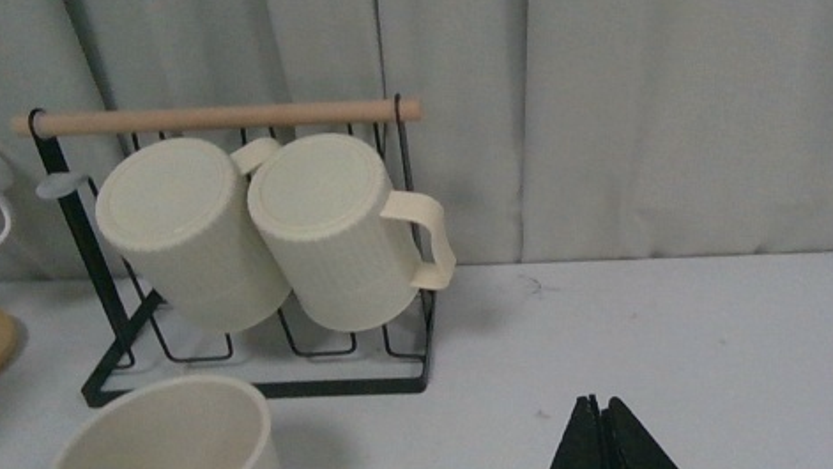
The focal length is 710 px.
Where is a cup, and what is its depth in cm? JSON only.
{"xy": [172, 213], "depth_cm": 36.3}
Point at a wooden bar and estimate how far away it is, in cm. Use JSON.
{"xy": [354, 110], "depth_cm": 42.7}
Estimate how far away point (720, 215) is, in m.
0.561
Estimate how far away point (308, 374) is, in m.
0.475
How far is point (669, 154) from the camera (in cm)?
51.8
